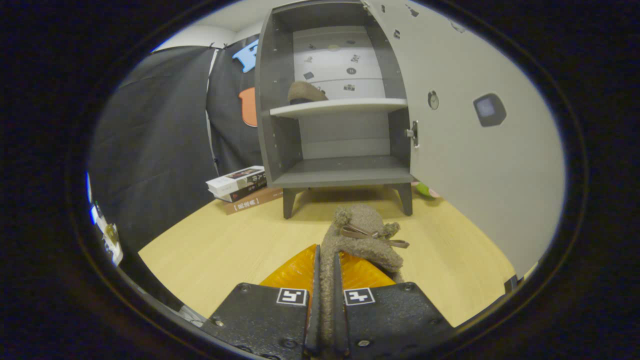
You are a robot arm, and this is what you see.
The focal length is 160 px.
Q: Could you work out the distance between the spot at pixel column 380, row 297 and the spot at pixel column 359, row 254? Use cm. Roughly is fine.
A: 6 centimeters.
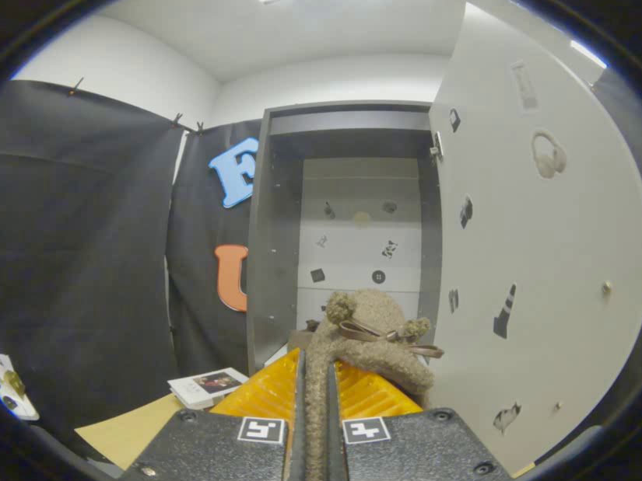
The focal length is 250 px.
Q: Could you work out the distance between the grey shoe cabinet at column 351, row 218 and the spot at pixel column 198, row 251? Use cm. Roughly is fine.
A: 67 centimeters.
